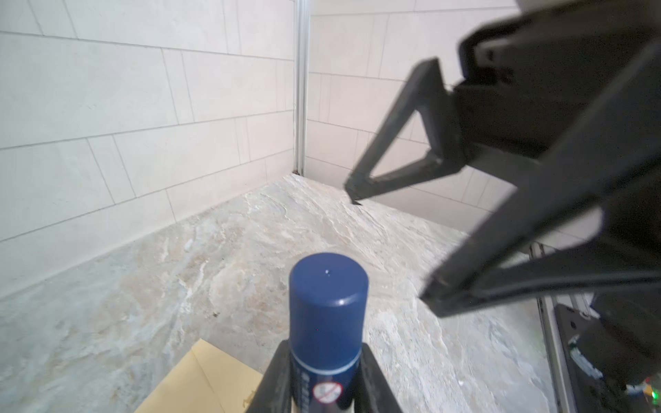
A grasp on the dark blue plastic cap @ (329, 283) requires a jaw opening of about 0.9 inches.
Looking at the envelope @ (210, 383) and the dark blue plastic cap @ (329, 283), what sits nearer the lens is the dark blue plastic cap.
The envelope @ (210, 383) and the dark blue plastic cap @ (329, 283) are 11.9 inches apart.
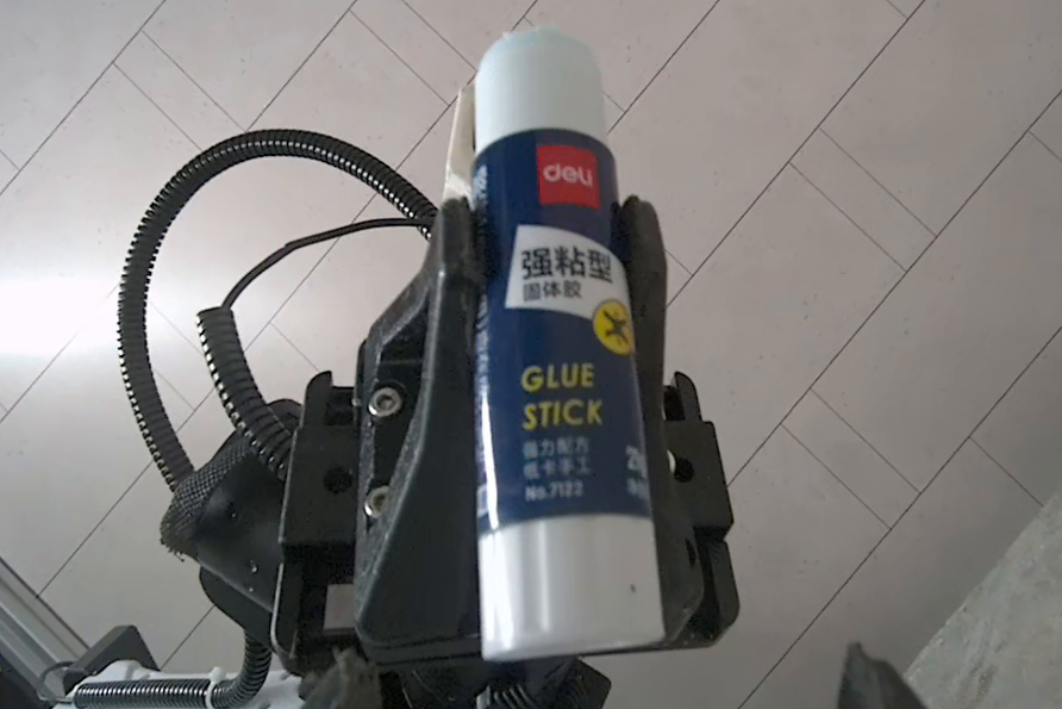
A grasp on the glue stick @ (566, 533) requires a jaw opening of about 0.9 inches.
